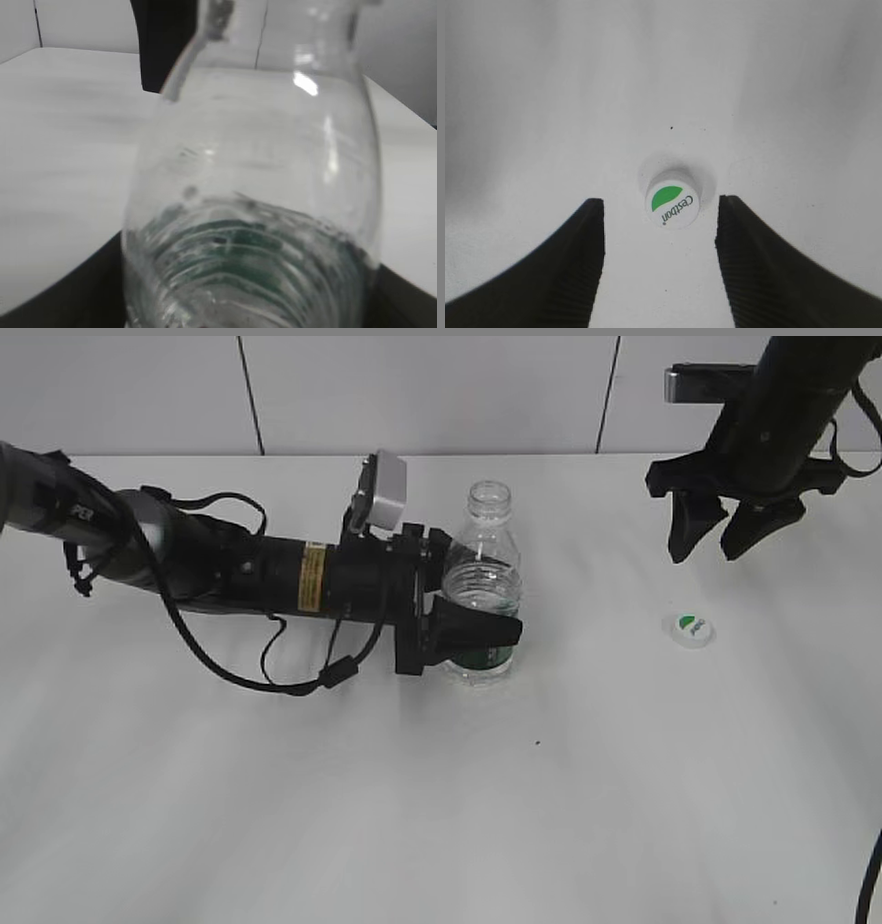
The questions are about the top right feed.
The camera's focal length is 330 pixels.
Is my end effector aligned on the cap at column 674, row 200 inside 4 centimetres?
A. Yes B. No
A. Yes
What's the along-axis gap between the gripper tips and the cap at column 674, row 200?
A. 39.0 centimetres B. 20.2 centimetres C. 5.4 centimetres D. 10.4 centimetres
C. 5.4 centimetres
